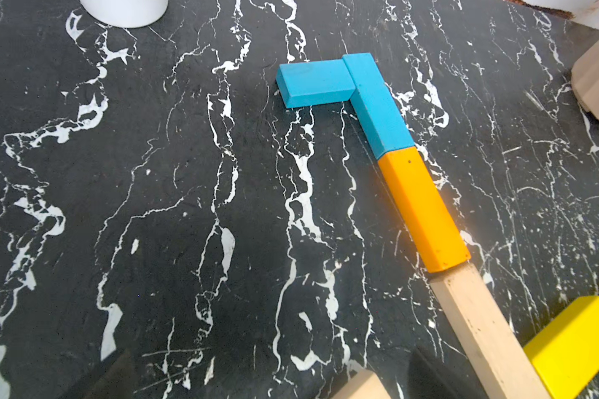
Side to side, the width of the orange block located at [430, 224] is about three centimetres.
